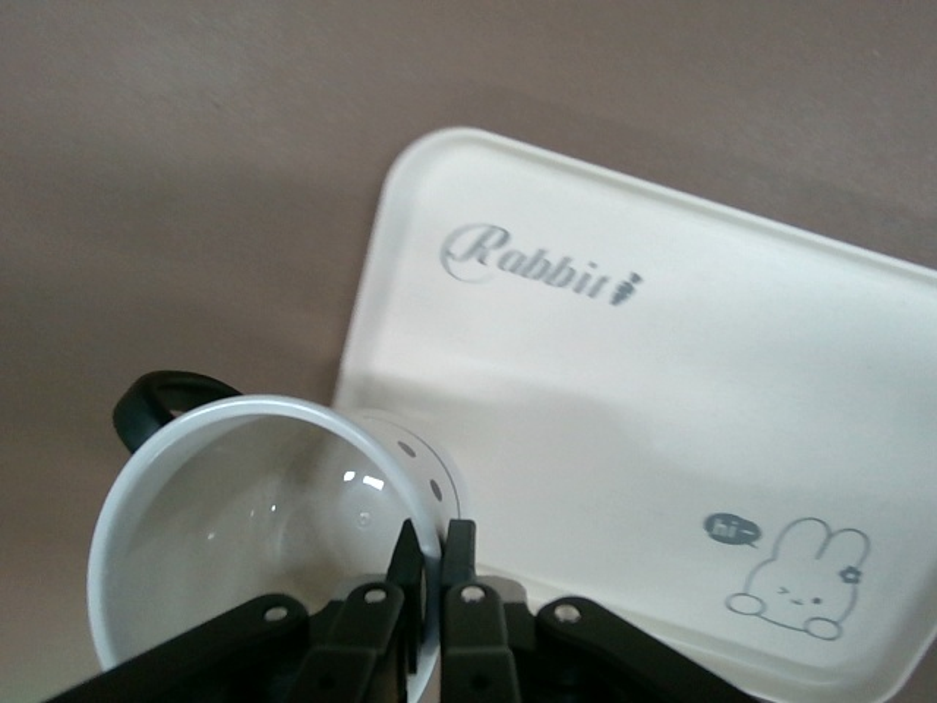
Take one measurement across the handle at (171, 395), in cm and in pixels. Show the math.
True size ≈ 3.3 cm
Opposite edges: (115, 426), (206, 377)
Size in pixels = √((206 − 115)² + (426 − 377)²) = 103 px
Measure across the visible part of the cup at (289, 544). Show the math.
True size ≈ 8.6 cm
Opposite edges: (101, 512), (436, 570)
Size in pixels = √((436 − 101)² + (570 − 512)²) = 340 px
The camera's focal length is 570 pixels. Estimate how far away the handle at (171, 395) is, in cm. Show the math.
Distance = focal length × true size / size in pixels = 570 × 3.3 / 103 = 18.3 cm
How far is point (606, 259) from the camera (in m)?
0.245
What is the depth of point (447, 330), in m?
0.261
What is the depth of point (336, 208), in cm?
25.5
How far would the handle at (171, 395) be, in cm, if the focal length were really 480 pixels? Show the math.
Distance = focal length × true size / size in pixels = 480 × 3.3 / 103 = 15.4 cm
